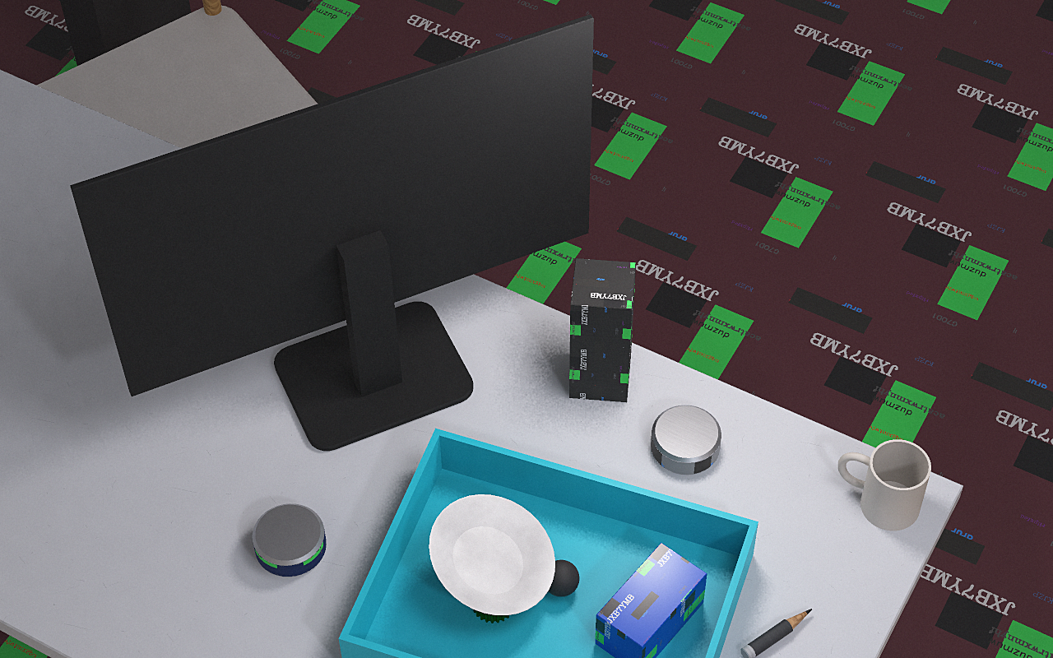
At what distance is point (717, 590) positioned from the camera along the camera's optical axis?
7.691ft

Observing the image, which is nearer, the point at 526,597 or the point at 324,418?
the point at 526,597

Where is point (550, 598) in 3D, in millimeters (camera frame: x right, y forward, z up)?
(28, 2340, -315)

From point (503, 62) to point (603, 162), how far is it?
144.6 cm

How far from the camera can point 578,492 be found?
2385mm

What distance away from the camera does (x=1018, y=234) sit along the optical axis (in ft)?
11.560

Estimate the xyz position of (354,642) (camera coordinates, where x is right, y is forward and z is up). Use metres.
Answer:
(-0.191, 2.226, -0.349)

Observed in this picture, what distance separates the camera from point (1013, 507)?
3.184m

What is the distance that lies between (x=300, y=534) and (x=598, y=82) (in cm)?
161.6

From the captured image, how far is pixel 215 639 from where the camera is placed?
231.5 cm

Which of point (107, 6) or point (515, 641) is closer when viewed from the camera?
point (515, 641)

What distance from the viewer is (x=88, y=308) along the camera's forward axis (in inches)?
102.76

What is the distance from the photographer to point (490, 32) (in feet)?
12.600

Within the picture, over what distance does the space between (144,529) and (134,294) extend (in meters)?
0.333

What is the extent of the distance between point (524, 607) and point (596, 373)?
33.6 cm

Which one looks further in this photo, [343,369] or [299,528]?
[343,369]

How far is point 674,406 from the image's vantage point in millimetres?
2469
